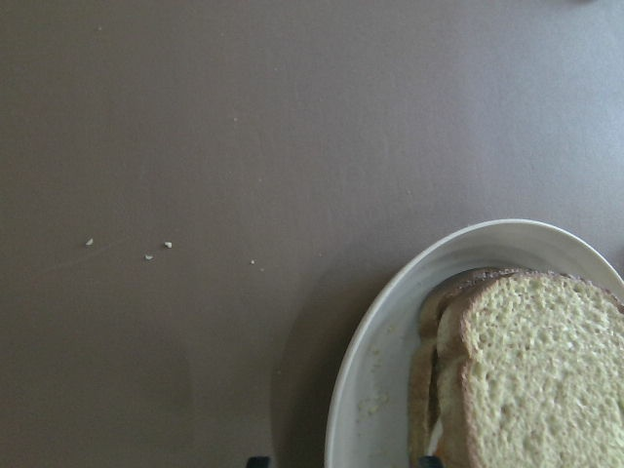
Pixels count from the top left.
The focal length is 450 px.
### Of pixel (526, 144) and pixel (528, 446), which lies nearer to the camera?
Should be pixel (528, 446).

### I want to know how far pixel (498, 299) is from the camera. (in centimetres)
19.3 cm from the camera.

### How far does the camera sit from pixel (234, 175) (centimetres)?
Maybe 19.4 cm.

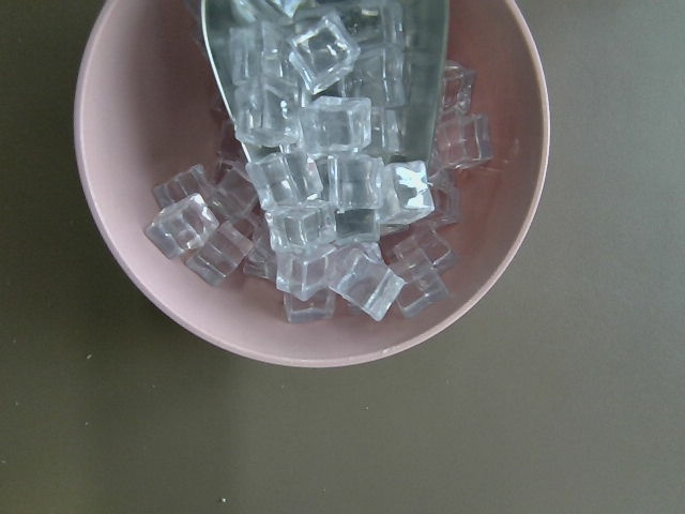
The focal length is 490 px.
### Of pixel (34, 238) and pixel (352, 271), which lies nearer to the camera?
Should be pixel (352, 271).

### I want to know how far pixel (462, 329) is from the camera. (in centimetres)
32.2 cm from the camera.

### How far does the camera sit from pixel (591, 244) (centimetres)?
Maybe 32.2 cm.

